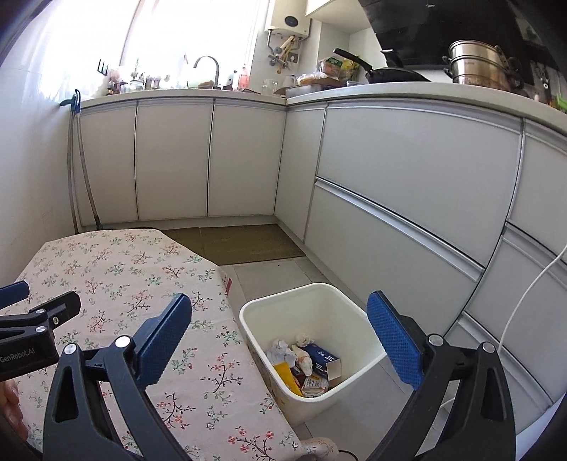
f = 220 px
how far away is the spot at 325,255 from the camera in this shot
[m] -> 0.872
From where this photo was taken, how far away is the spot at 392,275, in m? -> 0.555
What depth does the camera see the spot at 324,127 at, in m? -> 0.800
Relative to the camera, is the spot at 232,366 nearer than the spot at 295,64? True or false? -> true
